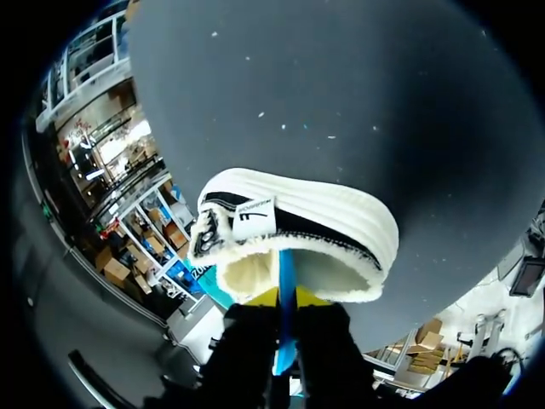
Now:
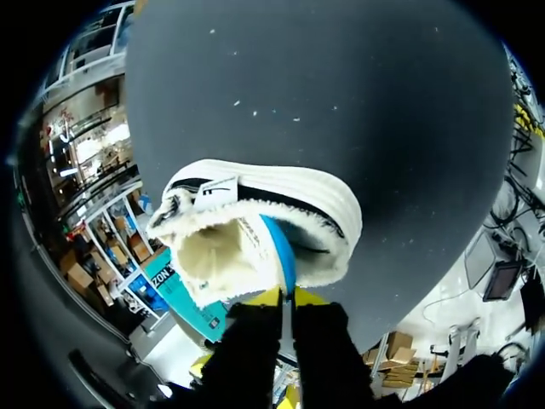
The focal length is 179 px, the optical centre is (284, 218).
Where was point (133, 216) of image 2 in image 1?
[167, 206]
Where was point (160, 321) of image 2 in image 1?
[198, 304]
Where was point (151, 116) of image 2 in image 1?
[171, 122]
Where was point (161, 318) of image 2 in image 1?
[199, 300]
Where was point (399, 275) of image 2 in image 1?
[429, 287]
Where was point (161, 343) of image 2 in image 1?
[198, 325]
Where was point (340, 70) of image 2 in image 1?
[378, 79]
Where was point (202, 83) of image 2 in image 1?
[218, 91]
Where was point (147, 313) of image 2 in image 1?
[185, 297]
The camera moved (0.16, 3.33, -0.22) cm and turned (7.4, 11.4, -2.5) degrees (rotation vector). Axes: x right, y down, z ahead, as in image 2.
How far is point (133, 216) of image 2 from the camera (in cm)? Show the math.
Same point in image 1: (167, 206)
Lens distortion: too large to triangulate
Estimated depth ~ 188.7 cm
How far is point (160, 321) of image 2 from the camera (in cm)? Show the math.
Same point in image 1: (198, 304)
Lens distortion: too large to triangulate
Estimated depth ~ 284.8 cm
